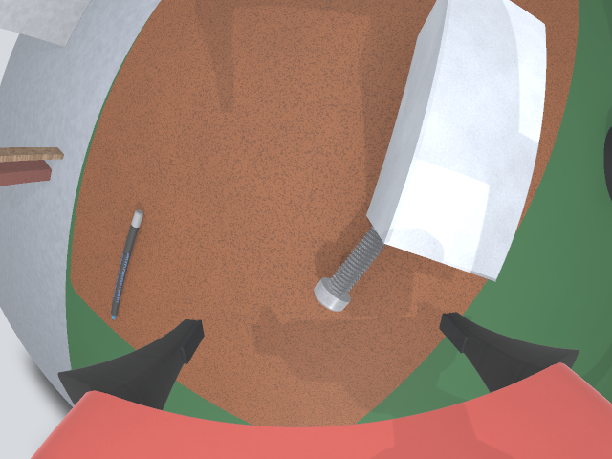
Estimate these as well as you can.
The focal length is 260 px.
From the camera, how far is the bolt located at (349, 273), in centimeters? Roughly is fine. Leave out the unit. 16
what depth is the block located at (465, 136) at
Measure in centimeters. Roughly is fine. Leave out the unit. 8
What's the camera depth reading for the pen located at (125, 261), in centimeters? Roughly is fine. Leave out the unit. 20
